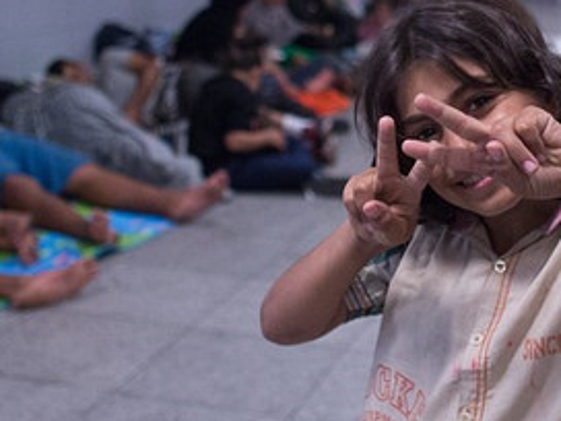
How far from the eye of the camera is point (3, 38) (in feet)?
23.7

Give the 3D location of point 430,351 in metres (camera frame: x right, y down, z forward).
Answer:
(0.16, 0.15, 1.29)

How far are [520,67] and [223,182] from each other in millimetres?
4463

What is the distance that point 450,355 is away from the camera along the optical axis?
1.27m

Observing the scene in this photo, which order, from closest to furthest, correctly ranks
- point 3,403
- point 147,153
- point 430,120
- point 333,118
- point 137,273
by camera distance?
point 430,120, point 3,403, point 137,273, point 147,153, point 333,118

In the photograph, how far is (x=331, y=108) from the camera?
866 centimetres

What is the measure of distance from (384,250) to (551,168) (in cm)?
24

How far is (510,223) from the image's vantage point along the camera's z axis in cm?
130

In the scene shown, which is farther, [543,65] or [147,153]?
[147,153]

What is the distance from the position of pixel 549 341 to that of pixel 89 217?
13.1 feet

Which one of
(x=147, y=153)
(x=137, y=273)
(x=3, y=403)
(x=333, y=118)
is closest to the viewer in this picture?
(x=3, y=403)

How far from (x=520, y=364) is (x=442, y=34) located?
356mm

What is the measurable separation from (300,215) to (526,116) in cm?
481

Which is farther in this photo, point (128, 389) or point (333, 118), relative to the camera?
point (333, 118)

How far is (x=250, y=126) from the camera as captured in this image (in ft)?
21.0

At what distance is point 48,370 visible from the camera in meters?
3.78

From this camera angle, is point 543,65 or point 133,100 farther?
point 133,100

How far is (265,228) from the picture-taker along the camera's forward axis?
5601 millimetres

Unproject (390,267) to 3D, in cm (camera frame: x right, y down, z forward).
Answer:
(12, 6, 132)

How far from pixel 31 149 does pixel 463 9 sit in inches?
180

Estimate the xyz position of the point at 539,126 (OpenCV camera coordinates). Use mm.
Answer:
(229, -74, 1050)

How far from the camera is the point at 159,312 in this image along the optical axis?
4360 mm

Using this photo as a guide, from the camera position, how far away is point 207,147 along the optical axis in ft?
21.1
